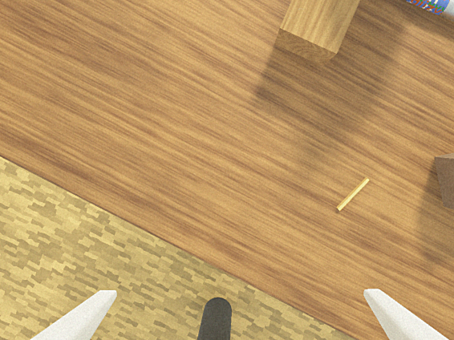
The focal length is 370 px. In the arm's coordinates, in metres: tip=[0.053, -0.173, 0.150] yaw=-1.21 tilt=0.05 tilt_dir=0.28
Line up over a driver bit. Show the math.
Driver bit: pixel (352, 194)
Where the gripper would land: (241, 225)
Error right in the picture ~ 0.078 m
Error up in the picture ~ 0.024 m
Picture right, in the arm's axes = (cos(yaw), sin(yaw)) = (cos(-1.21), sin(-1.21)) = (0.353, -0.936)
Picture up, in the arm's axes = (-sin(yaw), cos(yaw)) = (0.936, 0.353)
Move = error right * picture right + error up * picture up = 0.078 * (0.353, -0.936) + 0.024 * (0.936, 0.353) = (0.050, -0.065) m
New position = tip + move = (0.053, -0.173) + (0.050, -0.065) = (0.103, -0.238) m
Length of the move = sqrt(0.050**2 + (-0.065)**2) = 0.082 m
Lined up before the move (within 0.02 m)? 0.082 >= 0.02, so no
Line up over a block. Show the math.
Block: pixel (317, 18)
Where the gripper would land: (241, 225)
Error right in the picture ~ 0.044 m
Error up in the picture ~ 0.135 m
Picture right, in the arm's axes = (cos(yaw), sin(yaw)) = (cos(-1.21), sin(-1.21)) = (0.353, -0.936)
Picture up, in the arm's axes = (-sin(yaw), cos(yaw)) = (0.936, 0.353)
Move = error right * picture right + error up * picture up = 0.044 * (0.353, -0.936) + 0.135 * (0.936, 0.353) = (0.142, 0.006) m
New position = tip + move = (0.053, -0.173) + (0.142, 0.006) = (0.195, -0.167) m
Length of the move = sqrt(0.142**2 + 0.006**2) = 0.142 m
Lined up before the move (within 0.02 m)? 0.142 >= 0.02, so no
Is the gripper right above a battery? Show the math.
Battery: pixel (443, 4)
Where the gripper would land: (241, 225)
Error right in the picture ~ 0.135 m
Error up in the picture ~ 0.155 m
Picture right, in the arm's axes = (cos(yaw), sin(yaw)) = (cos(-1.21), sin(-1.21)) = (0.353, -0.936)
Picture up, in the arm's axes = (-sin(yaw), cos(yaw)) = (0.936, 0.353)
Move = error right * picture right + error up * picture up = 0.135 * (0.353, -0.936) + 0.155 * (0.936, 0.353) = (0.193, -0.072) m
New position = tip + move = (0.053, -0.173) + (0.193, -0.072) = (0.246, -0.245) m
Length of the move = sqrt(0.193**2 + (-0.072)**2) = 0.206 m
Lined up (within 0.02 m)? 0.206 >= 0.02, so no
